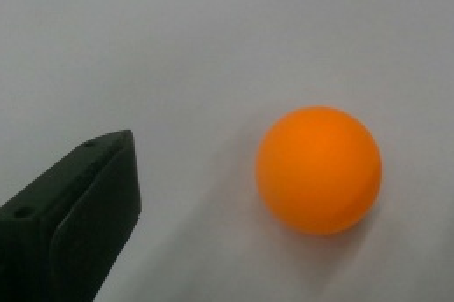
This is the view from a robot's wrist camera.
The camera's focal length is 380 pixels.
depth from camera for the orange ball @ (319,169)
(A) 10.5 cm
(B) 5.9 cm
(A) 10.5 cm
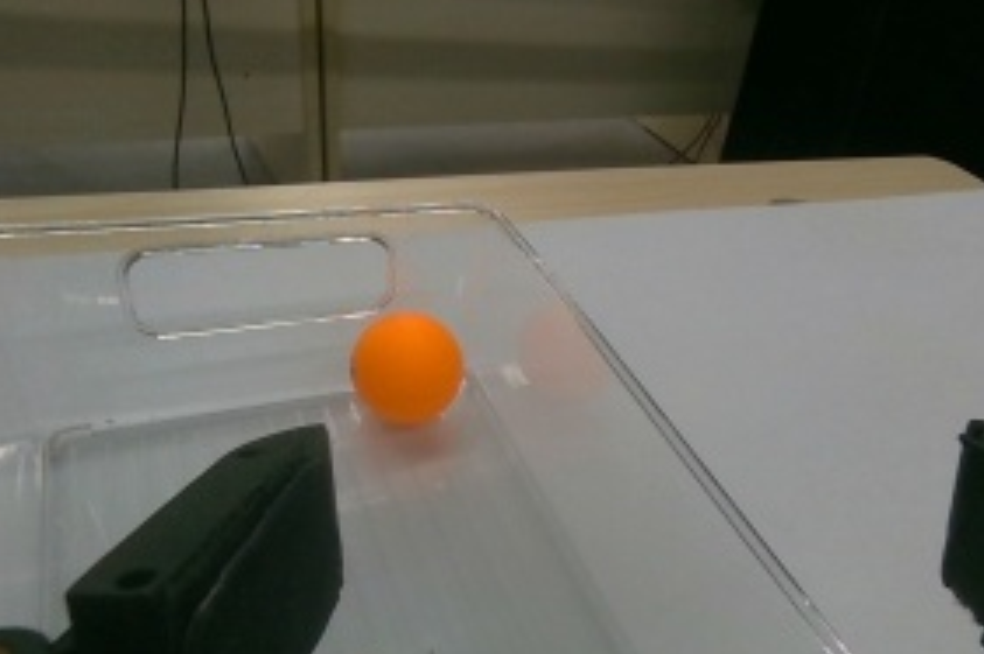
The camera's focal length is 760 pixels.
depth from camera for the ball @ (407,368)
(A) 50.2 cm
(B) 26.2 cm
(B) 26.2 cm
